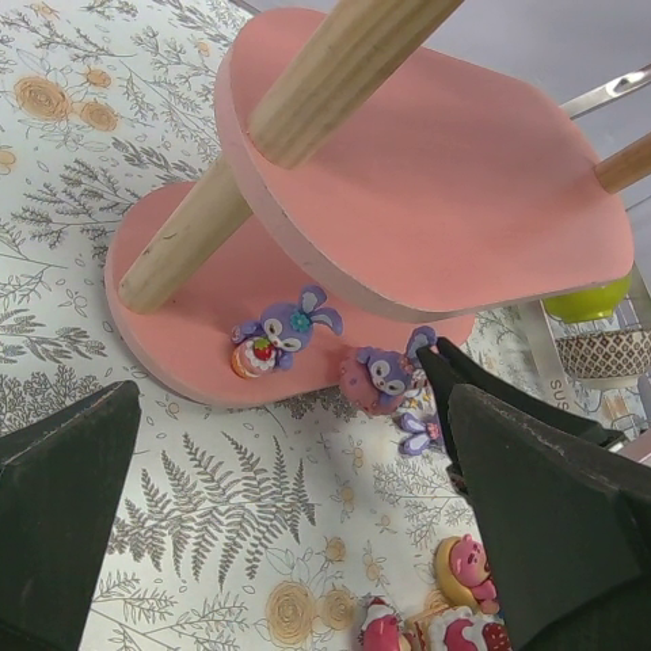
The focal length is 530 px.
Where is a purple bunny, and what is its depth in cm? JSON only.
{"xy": [286, 324], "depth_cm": 34.3}
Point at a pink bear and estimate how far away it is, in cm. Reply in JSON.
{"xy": [469, 568], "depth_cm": 42.3}
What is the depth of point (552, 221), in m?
0.36
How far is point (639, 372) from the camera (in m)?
0.57
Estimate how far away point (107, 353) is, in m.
0.35
